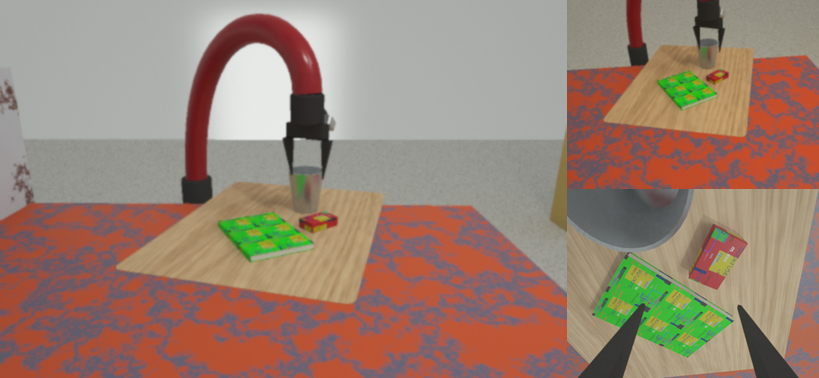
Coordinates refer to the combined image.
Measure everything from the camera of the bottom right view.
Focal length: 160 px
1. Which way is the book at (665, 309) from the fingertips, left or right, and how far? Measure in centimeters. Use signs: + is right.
-4.4
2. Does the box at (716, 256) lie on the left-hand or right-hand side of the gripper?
right
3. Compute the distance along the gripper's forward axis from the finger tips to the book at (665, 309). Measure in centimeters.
9.5
